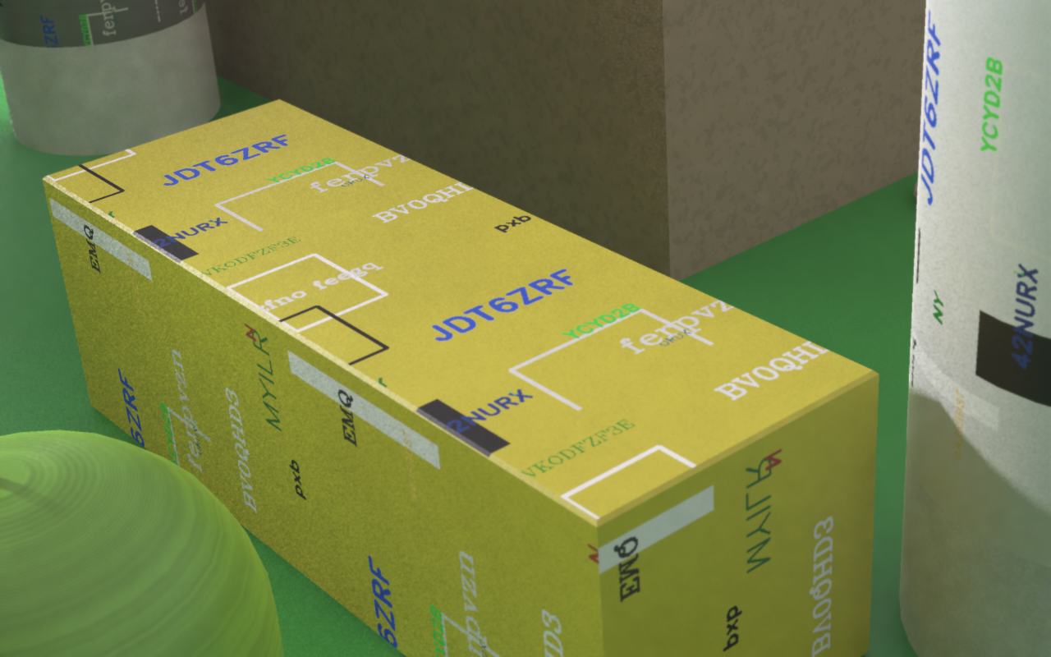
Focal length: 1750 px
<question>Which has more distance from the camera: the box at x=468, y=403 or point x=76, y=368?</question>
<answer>Point x=76, y=368 lies farther out.</answer>
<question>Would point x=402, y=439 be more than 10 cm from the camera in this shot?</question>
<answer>yes</answer>
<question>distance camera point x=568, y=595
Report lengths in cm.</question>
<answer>Approximately 30.0 cm.</answer>
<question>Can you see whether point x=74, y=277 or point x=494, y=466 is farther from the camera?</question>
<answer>Point x=74, y=277 is further.</answer>
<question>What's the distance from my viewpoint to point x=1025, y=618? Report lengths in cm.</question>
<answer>About 31.8 cm from the camera.</answer>
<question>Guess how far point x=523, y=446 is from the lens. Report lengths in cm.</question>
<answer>Roughly 30.7 cm from the viewpoint.</answer>
